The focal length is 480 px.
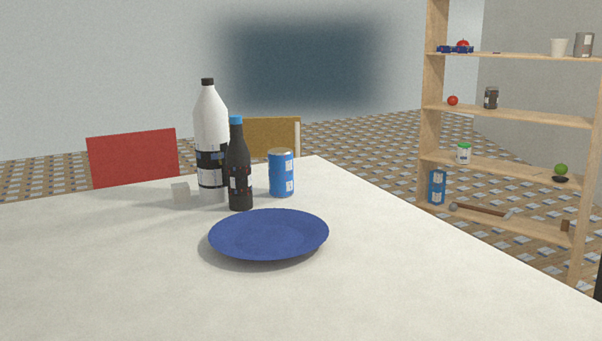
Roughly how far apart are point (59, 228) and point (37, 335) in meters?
0.420

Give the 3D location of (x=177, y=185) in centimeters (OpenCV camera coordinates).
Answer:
(-31.7, 3.9, 123.9)

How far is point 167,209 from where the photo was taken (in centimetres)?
120.1

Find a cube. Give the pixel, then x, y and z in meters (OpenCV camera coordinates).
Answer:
(181, 192), at (-0.305, 0.057, 1.228)

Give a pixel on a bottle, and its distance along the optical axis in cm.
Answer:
(238, 168), 114.2 cm

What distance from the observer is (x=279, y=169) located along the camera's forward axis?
4.034ft

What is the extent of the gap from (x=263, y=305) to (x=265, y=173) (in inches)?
27.28

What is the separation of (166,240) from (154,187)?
0.357 metres

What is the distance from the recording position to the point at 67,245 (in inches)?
40.17

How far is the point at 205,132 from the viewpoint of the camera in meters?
1.173

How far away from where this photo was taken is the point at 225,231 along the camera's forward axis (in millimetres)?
1041

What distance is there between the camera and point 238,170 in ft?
3.749

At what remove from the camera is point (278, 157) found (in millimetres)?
1220

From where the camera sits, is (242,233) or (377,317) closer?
(377,317)

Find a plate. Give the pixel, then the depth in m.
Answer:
(268, 234), 1.045 m

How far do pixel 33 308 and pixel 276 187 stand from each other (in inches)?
24.24

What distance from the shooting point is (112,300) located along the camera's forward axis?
819mm

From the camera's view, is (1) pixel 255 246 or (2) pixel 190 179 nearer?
(1) pixel 255 246

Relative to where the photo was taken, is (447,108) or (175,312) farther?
(447,108)

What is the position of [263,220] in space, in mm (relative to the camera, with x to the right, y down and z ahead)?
(-85, 114, 1101)
